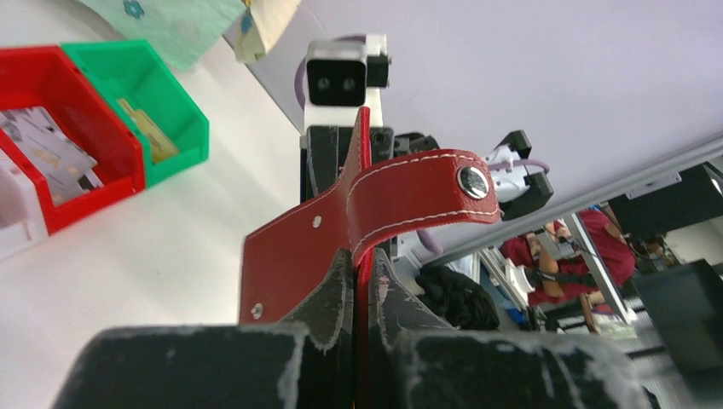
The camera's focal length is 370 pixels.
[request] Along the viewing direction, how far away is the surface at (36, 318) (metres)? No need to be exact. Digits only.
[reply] 0.36
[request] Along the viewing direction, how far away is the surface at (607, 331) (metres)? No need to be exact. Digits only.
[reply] 2.84
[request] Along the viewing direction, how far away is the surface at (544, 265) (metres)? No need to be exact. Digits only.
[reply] 1.49
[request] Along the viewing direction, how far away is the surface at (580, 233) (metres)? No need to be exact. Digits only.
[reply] 1.00
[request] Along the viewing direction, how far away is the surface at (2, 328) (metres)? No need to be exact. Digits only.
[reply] 0.34
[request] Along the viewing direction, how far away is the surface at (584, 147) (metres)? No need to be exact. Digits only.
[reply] 0.78
